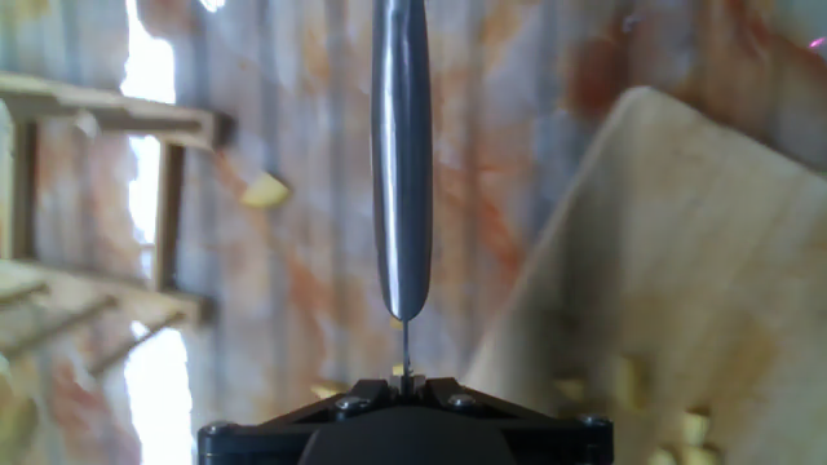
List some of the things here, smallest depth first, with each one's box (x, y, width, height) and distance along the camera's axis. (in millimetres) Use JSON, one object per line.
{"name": "wooden cutting board", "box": [465, 88, 362, 377], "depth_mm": 322}
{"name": "yellow food piece", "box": [615, 358, 35, 53], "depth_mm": 334}
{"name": "yellow food piece", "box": [682, 412, 27, 35], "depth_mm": 335}
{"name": "yellow food piece", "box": [554, 380, 31, 22], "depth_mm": 336}
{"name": "yellow food piece", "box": [242, 173, 47, 35], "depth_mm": 349}
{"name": "wooden rack", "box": [0, 72, 229, 304], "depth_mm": 351}
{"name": "yellow food piece", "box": [311, 381, 38, 18], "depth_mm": 362}

